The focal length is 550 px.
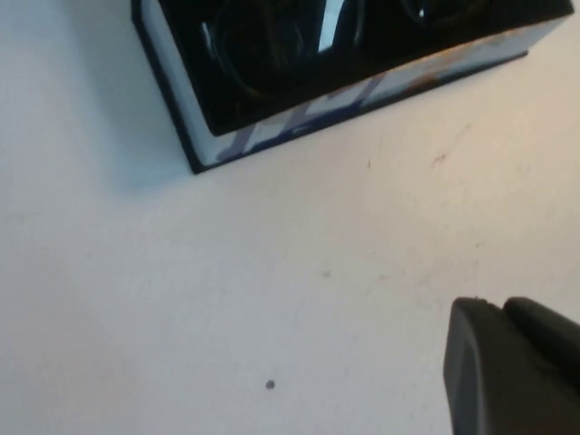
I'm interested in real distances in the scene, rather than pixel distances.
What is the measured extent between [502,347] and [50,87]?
0.19 meters

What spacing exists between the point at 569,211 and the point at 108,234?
187 millimetres

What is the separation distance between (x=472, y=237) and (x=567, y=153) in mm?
61

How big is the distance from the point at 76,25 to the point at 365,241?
14.1 cm

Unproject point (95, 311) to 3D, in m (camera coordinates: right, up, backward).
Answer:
(-0.069, -0.034, -0.196)

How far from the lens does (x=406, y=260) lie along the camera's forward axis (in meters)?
0.22

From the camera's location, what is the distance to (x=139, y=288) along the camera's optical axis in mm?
200

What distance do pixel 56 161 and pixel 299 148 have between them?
0.301 ft

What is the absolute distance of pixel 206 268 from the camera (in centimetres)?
20.5

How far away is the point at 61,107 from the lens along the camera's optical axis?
210 millimetres

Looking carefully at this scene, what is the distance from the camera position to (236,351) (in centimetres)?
19.8

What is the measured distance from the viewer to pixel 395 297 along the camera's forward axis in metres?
0.21

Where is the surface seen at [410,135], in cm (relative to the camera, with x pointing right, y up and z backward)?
(5.0, 3.4, -22.9)

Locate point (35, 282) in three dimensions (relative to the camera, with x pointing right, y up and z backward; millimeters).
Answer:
(-90, -23, -195)

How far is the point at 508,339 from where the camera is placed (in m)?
0.09

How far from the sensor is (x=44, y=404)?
7.38 inches

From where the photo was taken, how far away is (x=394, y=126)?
0.23 m

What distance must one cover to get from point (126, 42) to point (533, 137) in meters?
0.17
